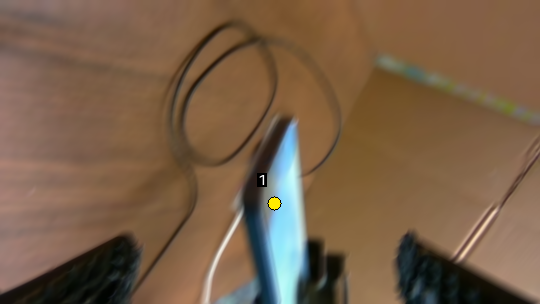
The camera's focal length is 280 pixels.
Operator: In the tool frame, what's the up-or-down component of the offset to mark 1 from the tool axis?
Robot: Nudge it 8mm up.
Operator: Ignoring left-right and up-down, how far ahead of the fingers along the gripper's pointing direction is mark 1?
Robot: Something like 16mm.
